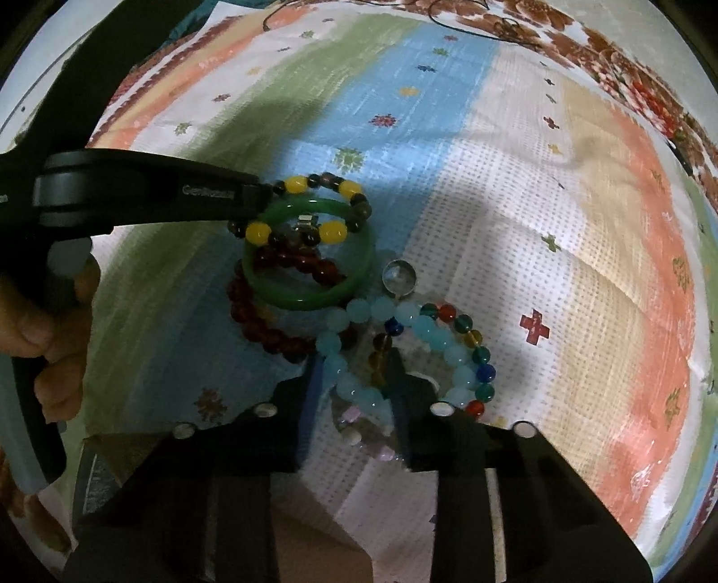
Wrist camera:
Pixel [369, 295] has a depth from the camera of 14.0 centimetres.
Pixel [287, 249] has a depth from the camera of 14.9 centimetres.
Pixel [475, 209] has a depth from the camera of 15.1 centimetres.
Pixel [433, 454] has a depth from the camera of 6.4 centimetres.
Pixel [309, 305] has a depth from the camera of 12.9 centimetres.
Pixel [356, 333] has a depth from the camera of 13.6 centimetres.
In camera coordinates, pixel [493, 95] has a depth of 19.5 centimetres.
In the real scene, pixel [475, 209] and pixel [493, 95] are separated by 16.2 centimetres, point to point.
